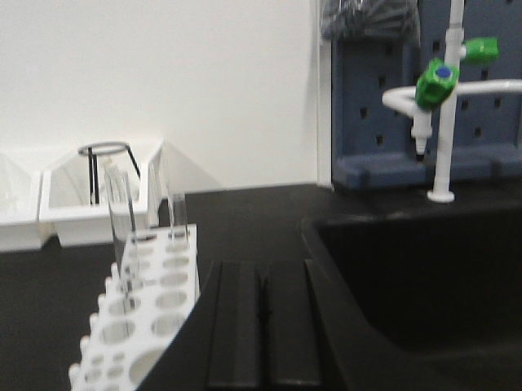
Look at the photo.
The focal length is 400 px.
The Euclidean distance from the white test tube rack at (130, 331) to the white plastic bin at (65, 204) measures 45 cm.
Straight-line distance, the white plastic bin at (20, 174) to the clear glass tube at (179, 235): 55 cm.
